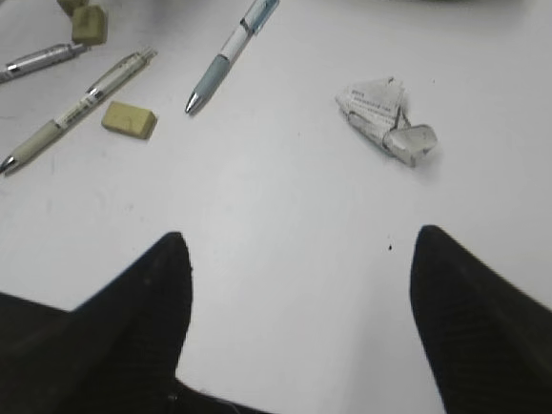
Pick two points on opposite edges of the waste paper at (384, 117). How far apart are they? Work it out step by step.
Physical size ≈ 7.3 cm
Endpoints: (361, 83), (416, 163)
Apparent size = √((416 - 361)² + (163 - 83)²) = 97 px
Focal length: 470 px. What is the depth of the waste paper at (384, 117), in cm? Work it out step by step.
Depth = focal length × physical size / apparent size = 470 × 7.3 / 97 = 35.4 cm
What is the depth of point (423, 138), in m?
0.305
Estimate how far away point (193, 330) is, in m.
0.301
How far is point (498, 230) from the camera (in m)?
0.317
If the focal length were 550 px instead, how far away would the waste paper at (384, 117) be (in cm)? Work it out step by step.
Depth = focal length × physical size / apparent size = 550 × 7.3 / 97 = 41.4 cm
